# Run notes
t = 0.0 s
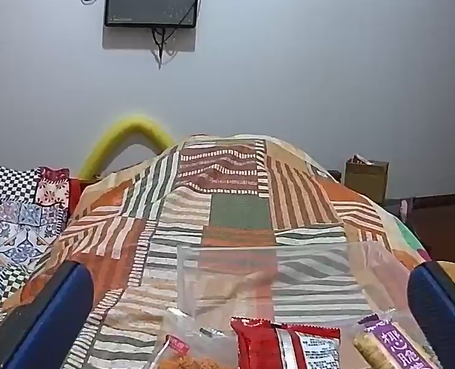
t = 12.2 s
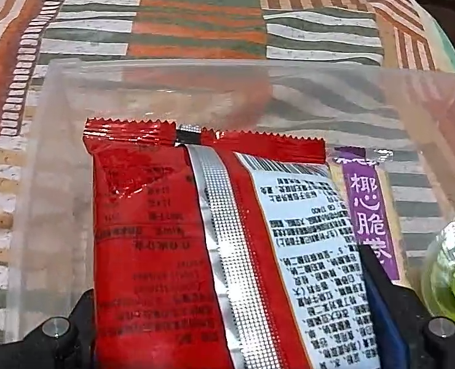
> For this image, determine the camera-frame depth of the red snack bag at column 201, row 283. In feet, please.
approx. 0.3 ft
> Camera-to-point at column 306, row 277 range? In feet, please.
approx. 0.3 ft
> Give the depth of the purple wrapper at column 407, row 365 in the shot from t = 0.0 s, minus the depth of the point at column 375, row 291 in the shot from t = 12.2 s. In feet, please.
0.5 ft
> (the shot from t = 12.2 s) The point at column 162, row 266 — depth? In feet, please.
approx. 0.3 ft
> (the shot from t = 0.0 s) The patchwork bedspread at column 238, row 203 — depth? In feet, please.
approx. 2.3 ft
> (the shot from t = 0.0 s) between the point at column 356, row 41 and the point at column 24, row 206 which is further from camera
the point at column 356, row 41
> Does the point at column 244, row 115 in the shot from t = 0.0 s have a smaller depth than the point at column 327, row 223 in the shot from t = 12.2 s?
nope
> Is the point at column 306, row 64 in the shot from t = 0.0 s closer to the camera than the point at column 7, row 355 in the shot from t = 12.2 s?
nope
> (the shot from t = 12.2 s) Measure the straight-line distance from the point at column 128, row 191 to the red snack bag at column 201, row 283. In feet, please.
approx. 0.1 ft
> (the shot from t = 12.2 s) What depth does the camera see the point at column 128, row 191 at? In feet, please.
approx. 0.3 ft
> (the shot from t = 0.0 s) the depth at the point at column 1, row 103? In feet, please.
approx. 5.0 ft
